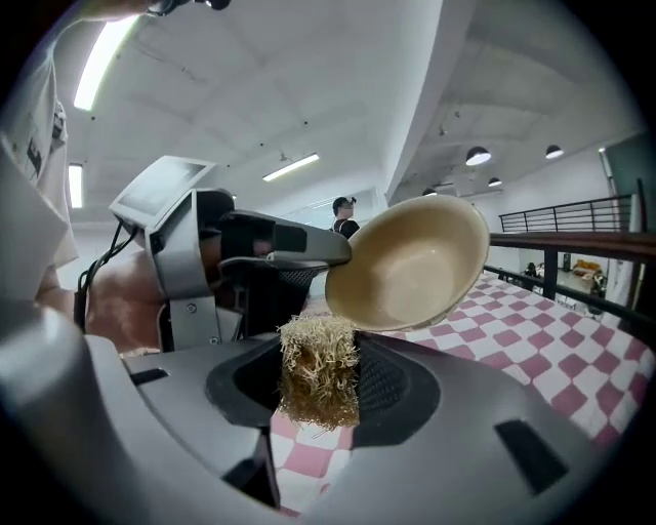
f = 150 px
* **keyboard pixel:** keyboard not found
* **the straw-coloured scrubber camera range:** 0.05 m
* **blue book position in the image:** blue book not visible
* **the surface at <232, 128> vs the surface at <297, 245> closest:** the surface at <297, 245>
